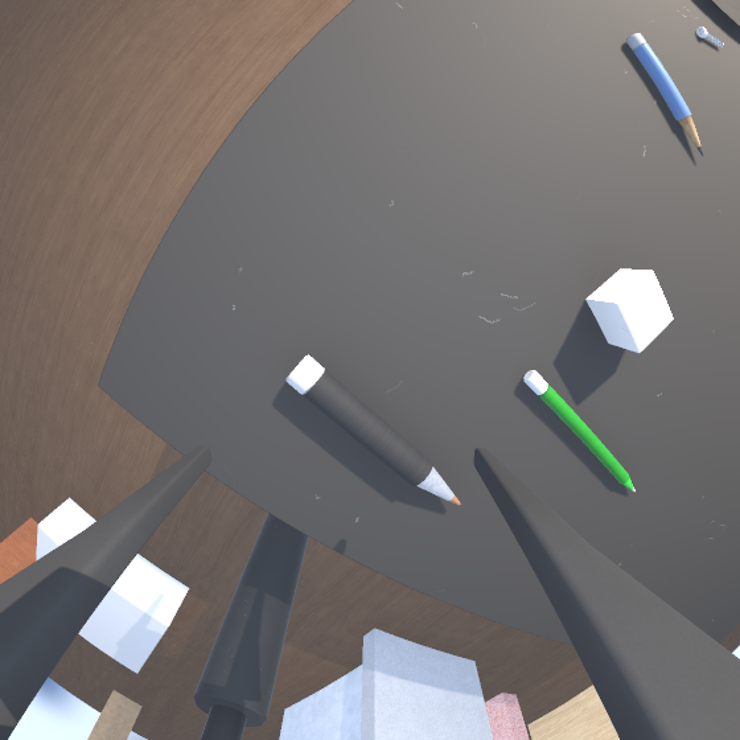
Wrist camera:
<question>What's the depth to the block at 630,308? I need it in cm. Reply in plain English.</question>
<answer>Relative to the camera, the block at 630,308 sits at a depth of 15.8 cm.</answer>
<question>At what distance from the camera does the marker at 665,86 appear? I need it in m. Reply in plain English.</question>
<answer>From the viewpoint of this photo, the marker at 665,86 is 0.141 m away.</answer>
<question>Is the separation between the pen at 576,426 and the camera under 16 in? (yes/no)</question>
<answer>yes</answer>
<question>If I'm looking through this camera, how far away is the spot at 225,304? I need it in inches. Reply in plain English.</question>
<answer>From where the picture was taken, the spot at 225,304 is about 7.5 in away.</answer>
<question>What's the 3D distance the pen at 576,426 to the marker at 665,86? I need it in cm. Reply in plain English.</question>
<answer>The estimated distance from the marker at 665,86 to the pen at 576,426 is 24.7 cm.</answer>
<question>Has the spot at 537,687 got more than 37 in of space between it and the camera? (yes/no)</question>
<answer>yes</answer>
